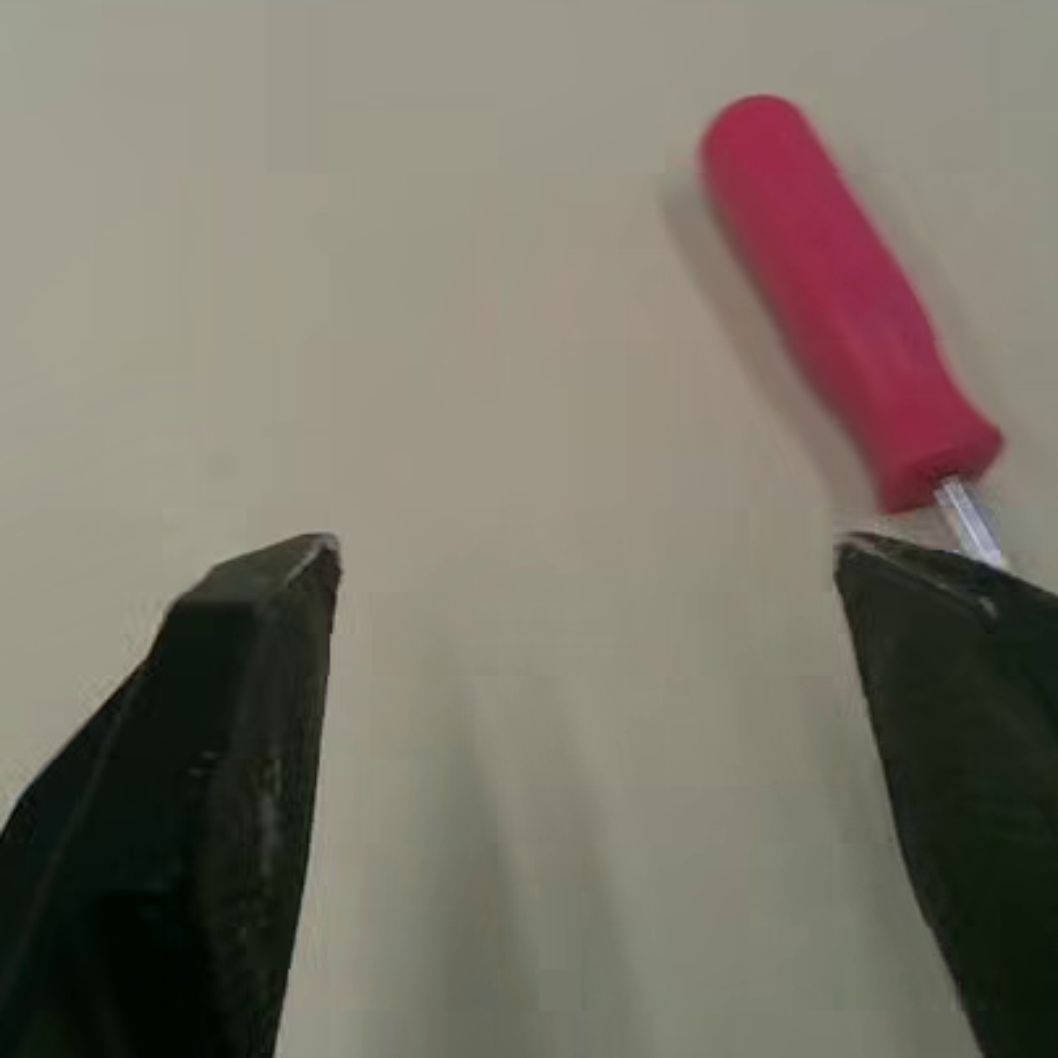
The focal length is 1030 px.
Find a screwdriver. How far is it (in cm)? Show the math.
Location: (839, 323)
Opposite edges: (800, 373), (922, 301)
Size in pixels = √((922 - 800)² + (373 - 301)²) = 142 px
True size ≈ 2.3 cm
Depth = focal length · true size / size in pixels = 1030 · 2.3 / 142 = 16.7 cm
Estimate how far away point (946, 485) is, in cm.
16.0
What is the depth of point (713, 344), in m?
0.18
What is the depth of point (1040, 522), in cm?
16.1
